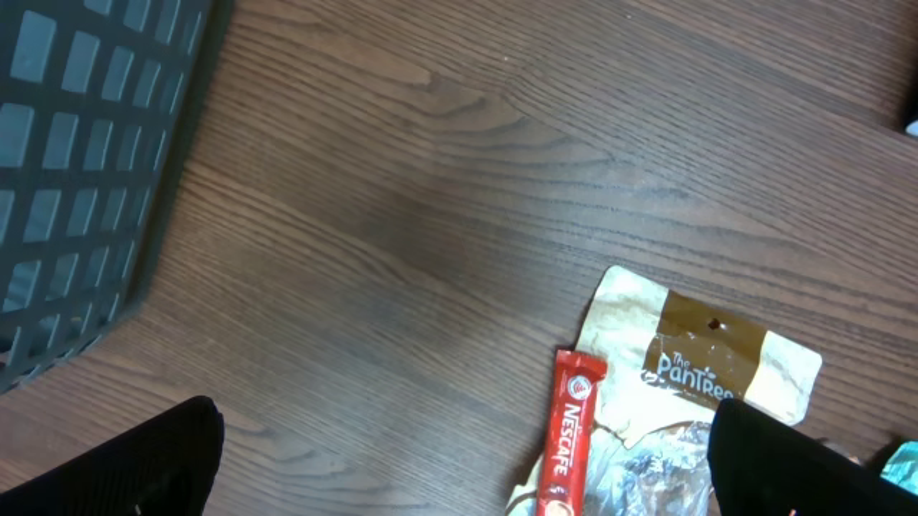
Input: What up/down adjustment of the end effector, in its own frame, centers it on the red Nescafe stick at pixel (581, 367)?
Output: down 12.8 cm
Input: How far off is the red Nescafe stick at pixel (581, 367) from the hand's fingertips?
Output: 23.1 cm
